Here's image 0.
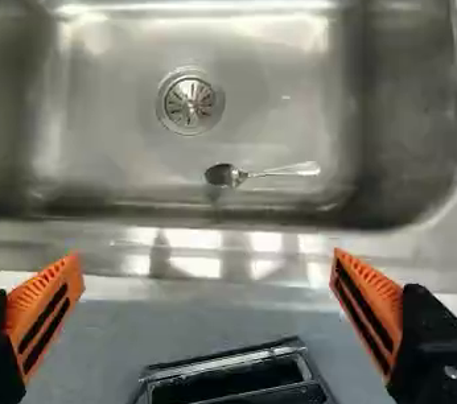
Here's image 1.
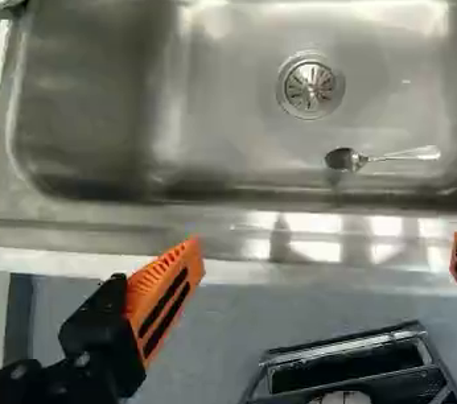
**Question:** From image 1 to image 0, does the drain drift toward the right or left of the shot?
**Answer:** Left.

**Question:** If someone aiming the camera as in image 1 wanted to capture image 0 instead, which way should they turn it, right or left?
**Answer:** Right.

